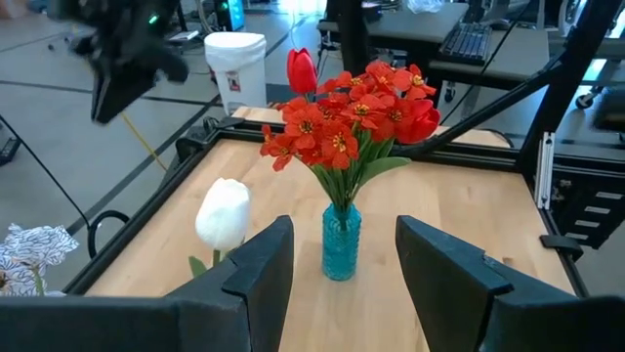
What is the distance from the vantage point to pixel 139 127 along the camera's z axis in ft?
8.487

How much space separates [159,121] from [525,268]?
2778 mm

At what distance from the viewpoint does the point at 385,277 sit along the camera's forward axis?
49.6 centimetres

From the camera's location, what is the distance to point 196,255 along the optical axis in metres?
0.533

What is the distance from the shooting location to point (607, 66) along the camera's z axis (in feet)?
8.162

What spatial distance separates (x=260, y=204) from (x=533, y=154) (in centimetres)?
59.3

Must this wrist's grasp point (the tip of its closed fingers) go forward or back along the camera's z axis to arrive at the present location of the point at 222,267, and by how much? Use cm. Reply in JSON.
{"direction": "back", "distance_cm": 4.1}

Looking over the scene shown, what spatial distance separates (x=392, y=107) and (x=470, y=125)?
49.2cm

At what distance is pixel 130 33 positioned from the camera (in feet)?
1.125

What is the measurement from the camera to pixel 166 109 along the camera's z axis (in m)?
2.828

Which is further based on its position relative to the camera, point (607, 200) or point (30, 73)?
point (30, 73)

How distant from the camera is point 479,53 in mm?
1103

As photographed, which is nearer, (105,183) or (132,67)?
(132,67)

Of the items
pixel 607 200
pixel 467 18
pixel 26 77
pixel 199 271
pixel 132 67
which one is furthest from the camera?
pixel 26 77

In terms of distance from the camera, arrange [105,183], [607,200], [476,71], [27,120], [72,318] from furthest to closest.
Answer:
[27,120] → [105,183] → [476,71] → [607,200] → [72,318]

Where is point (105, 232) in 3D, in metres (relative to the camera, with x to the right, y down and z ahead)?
(-1.053, 0.269, 1.580)

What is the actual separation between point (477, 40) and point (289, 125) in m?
1.232

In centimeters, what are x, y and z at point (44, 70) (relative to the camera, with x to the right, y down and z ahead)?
(-307.4, -122.5, 355.7)

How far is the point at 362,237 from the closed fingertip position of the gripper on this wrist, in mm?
464

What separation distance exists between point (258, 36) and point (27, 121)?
6.970ft

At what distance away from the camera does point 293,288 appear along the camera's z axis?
483mm

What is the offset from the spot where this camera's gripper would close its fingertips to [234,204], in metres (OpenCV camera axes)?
(-0.059, -0.003, 0.084)

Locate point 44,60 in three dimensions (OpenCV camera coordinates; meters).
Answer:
(-3.309, -1.450, 3.829)

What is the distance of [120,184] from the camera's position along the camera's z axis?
202.8 cm

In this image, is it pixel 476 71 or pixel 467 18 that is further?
pixel 467 18

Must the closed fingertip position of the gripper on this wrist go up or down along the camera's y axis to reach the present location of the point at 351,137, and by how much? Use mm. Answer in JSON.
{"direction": "up", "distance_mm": 52}

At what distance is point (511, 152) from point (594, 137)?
232.6 cm
